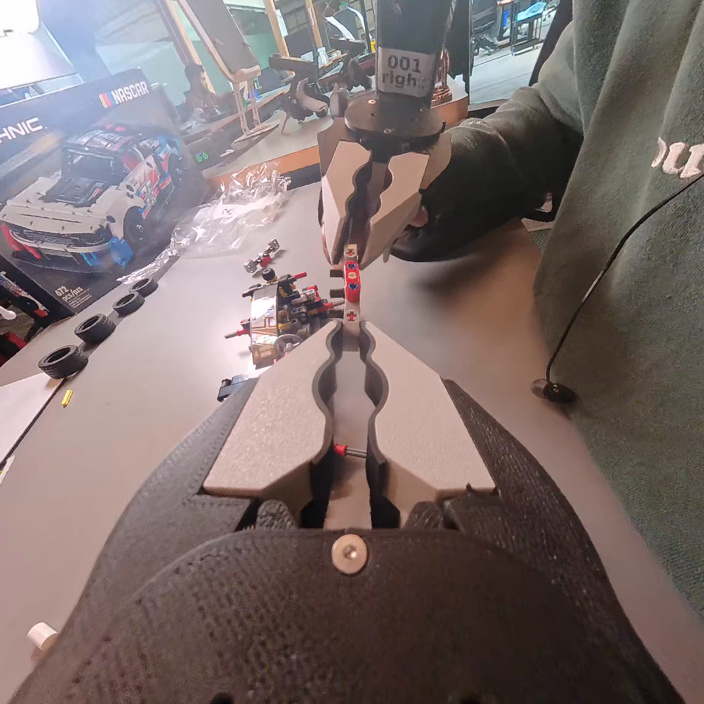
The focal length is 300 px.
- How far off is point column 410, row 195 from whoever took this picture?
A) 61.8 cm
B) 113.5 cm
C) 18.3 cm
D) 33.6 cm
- C
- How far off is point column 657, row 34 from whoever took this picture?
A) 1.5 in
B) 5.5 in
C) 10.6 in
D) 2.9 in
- B
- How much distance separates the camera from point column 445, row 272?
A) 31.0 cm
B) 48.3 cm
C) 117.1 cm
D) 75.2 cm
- A
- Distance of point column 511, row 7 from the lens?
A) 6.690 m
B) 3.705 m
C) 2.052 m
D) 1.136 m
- B
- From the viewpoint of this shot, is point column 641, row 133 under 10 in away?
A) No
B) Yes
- B
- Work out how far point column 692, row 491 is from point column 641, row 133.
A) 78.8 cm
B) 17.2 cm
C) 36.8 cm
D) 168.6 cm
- B
